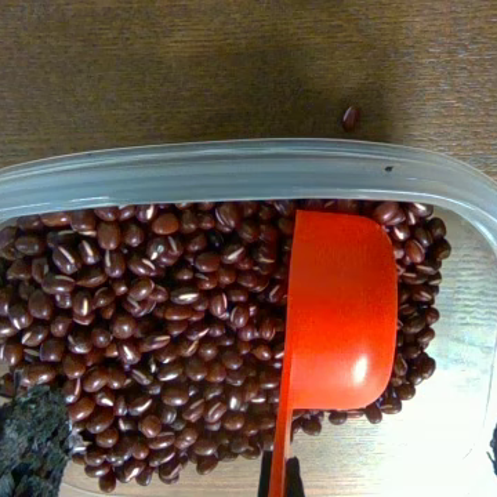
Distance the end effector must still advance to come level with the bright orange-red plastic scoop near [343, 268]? roughly 3.2 cm
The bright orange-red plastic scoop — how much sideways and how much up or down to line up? right by 1.4 cm, up by 1.8 cm
